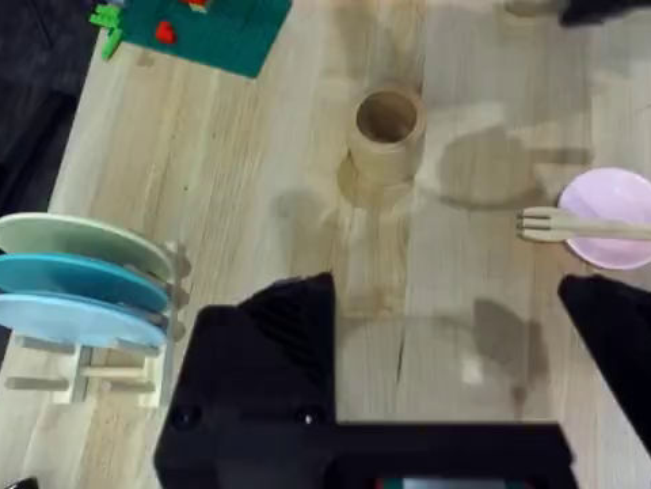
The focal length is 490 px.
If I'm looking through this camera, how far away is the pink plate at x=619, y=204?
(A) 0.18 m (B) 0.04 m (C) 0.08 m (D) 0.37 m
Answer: D
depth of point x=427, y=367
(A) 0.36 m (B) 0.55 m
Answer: A
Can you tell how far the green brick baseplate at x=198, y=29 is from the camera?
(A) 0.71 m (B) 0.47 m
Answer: B
